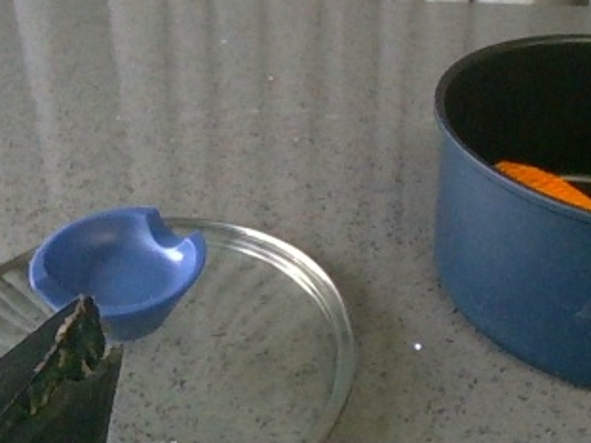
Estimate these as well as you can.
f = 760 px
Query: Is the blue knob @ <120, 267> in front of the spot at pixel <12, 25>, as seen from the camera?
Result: Yes
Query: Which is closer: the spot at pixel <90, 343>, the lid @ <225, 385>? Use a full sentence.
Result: Between the lid @ <225, 385> and the spot at pixel <90, 343>, the nearer to the camera turns out to be the spot at pixel <90, 343>.
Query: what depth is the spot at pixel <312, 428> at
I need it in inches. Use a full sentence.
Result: From where the picture was taken, the spot at pixel <312, 428> is about 11.1 in away.
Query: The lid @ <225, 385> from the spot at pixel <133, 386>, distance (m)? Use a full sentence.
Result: The distance of the lid @ <225, 385> from the spot at pixel <133, 386> is about 0.035 m.
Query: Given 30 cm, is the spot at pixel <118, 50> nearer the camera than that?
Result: No
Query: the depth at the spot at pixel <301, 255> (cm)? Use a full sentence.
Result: The camera sees the spot at pixel <301, 255> at a depth of 34.9 cm.
